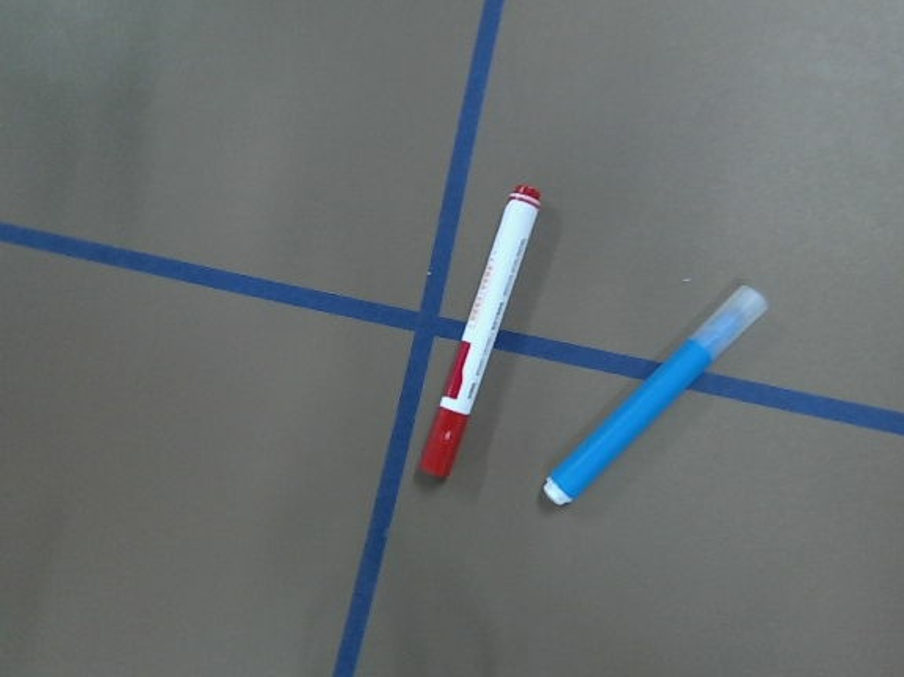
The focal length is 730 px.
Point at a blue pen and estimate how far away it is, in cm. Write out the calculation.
Pixel: (742, 310)
Edge pixels: (550, 498), (758, 292)
Apparent size = sqrt((758 - 550)^2 + (498 - 292)^2) = 293 px
Physical size ≈ 13.2 cm
Depth = focal length * physical size / apparent size = 730 * 13.2 / 293 = 32.9 cm
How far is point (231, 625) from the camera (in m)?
0.338
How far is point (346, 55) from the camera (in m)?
0.369
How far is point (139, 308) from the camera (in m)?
0.363
